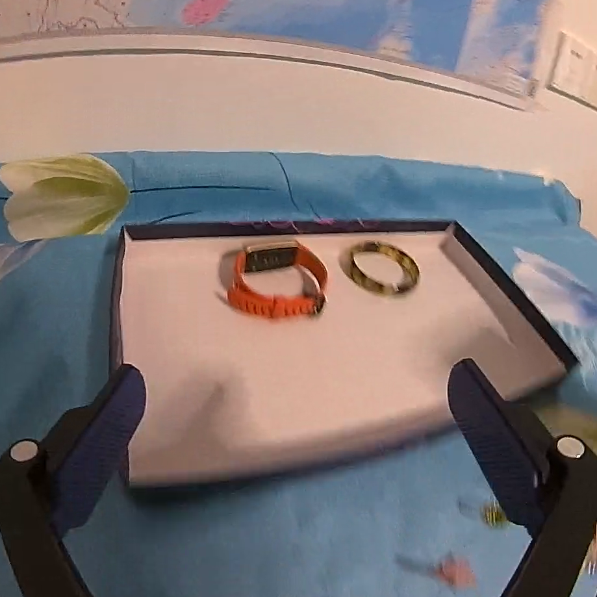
Q1. Quick one: is the orange watch located at (x=267, y=256) under 1.4 inches wide?
A1. Nope

Q2. What is the depth value of the blue bedspread located at (x=199, y=579)? Tell me briefly.
A2. 4.9 inches, roughly.

